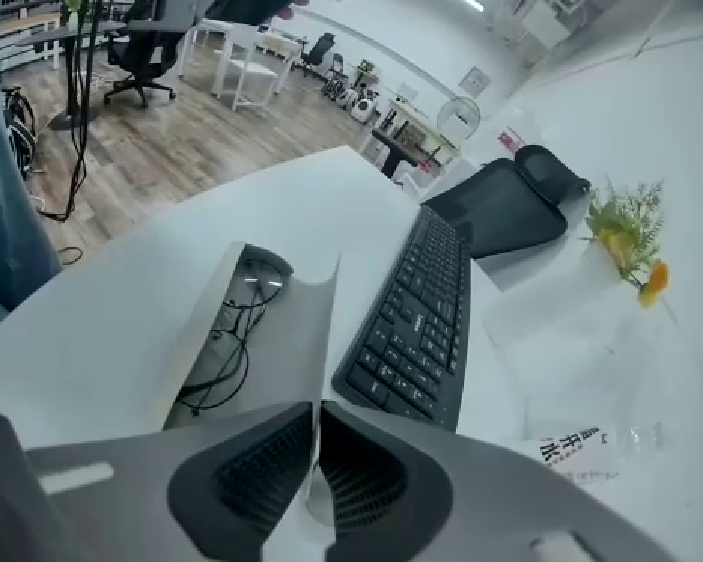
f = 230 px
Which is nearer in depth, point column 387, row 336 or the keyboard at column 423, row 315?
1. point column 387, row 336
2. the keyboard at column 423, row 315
1
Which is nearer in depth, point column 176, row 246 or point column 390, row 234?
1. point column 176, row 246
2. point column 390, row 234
1
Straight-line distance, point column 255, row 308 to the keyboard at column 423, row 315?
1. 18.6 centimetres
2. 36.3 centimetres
1
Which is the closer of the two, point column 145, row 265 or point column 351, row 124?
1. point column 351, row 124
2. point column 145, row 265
2
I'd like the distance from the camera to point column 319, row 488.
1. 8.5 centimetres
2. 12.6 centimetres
2
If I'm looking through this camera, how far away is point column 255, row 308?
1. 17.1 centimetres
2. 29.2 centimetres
1
